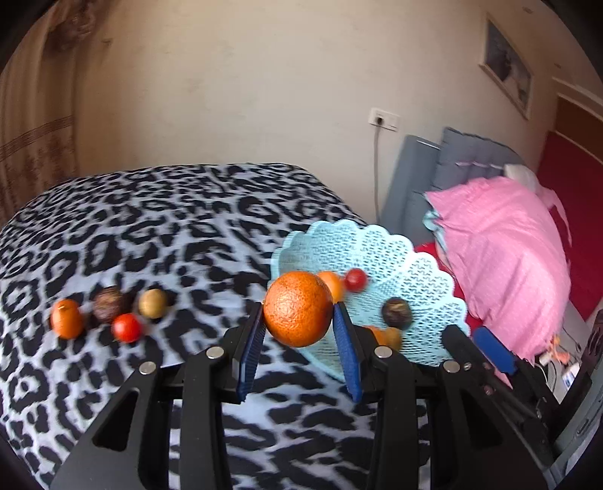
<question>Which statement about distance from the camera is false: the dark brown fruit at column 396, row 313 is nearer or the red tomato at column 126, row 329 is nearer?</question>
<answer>The dark brown fruit is nearer.</answer>
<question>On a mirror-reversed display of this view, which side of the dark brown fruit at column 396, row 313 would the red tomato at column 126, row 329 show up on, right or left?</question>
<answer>Right.</answer>
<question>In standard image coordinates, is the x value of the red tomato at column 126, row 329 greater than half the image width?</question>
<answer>No.</answer>
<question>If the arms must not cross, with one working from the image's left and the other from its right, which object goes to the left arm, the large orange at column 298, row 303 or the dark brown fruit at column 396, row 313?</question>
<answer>The large orange.</answer>
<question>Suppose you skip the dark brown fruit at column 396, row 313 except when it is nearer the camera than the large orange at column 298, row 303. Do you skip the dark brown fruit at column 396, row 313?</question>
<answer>Yes.</answer>
